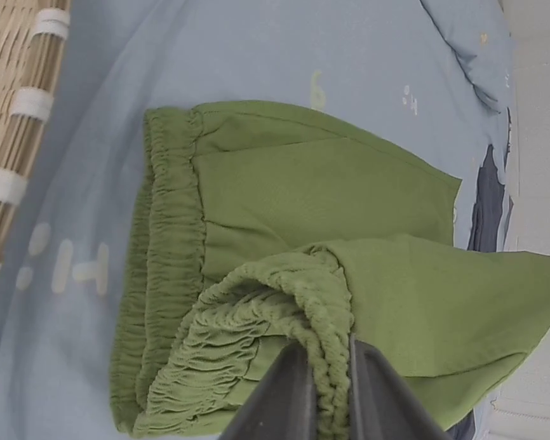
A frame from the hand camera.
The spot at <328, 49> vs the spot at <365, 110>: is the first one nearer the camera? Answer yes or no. yes
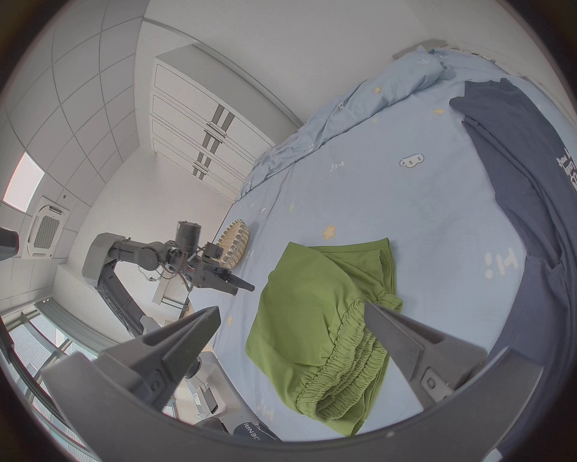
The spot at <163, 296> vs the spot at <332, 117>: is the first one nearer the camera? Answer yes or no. no
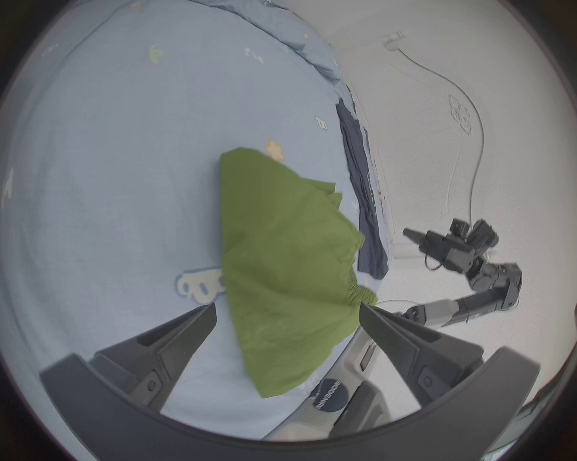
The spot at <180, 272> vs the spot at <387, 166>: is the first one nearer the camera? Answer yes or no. yes
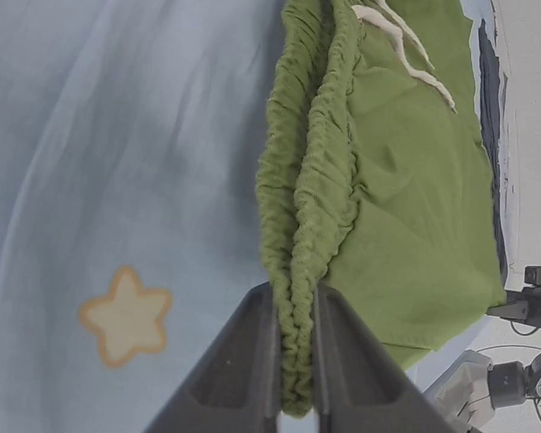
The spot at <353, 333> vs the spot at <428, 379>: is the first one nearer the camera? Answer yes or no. yes
